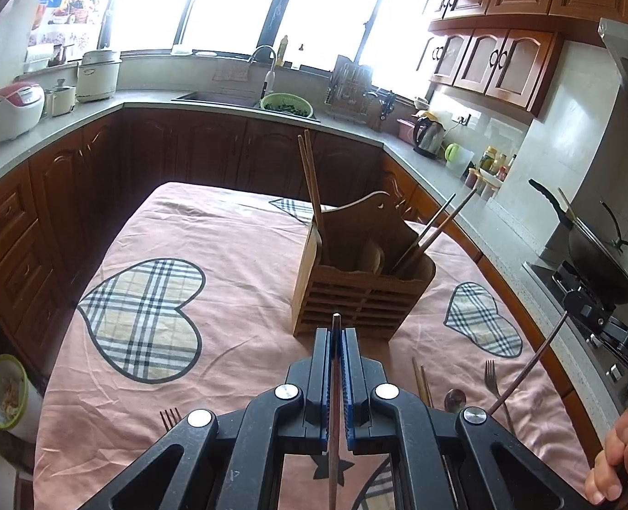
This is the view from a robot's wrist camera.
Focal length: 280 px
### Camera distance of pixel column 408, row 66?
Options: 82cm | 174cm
174cm

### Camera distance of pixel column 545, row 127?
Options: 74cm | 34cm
74cm

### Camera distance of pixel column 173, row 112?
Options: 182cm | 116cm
116cm

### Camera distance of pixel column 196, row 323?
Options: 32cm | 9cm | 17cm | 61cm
32cm

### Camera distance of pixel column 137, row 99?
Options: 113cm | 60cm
113cm

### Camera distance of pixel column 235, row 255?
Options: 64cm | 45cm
45cm

